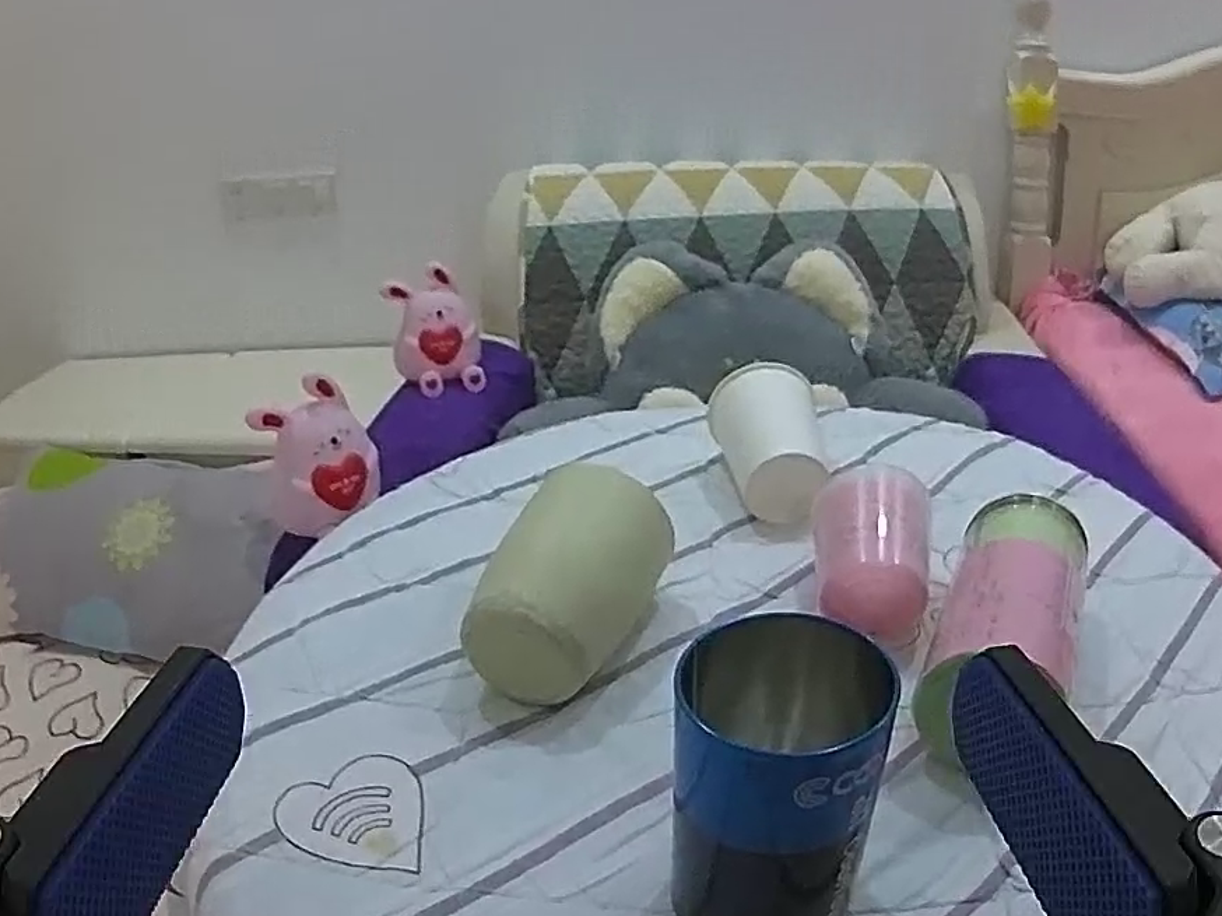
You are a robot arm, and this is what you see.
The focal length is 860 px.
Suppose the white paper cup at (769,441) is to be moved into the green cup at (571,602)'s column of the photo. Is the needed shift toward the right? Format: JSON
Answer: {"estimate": "no"}
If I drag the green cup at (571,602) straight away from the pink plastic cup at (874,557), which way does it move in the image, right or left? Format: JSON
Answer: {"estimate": "left"}
